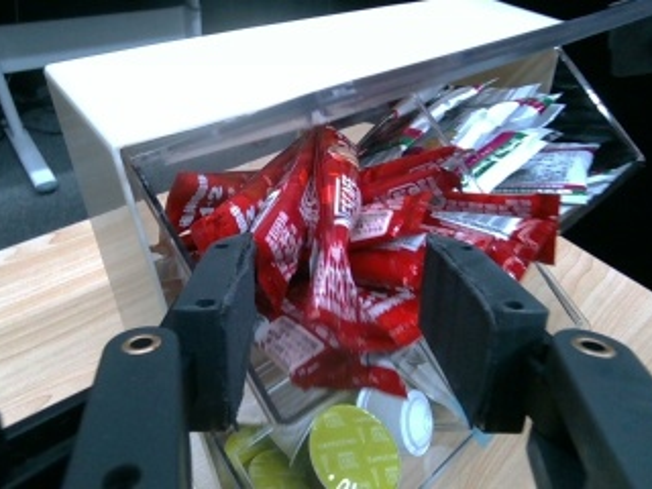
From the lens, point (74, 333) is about 34.8cm away.
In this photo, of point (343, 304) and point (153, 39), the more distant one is point (153, 39).
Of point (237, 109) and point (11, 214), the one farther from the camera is point (11, 214).
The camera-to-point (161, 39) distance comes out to 174.6cm.
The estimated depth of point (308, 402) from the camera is 12.6cm.
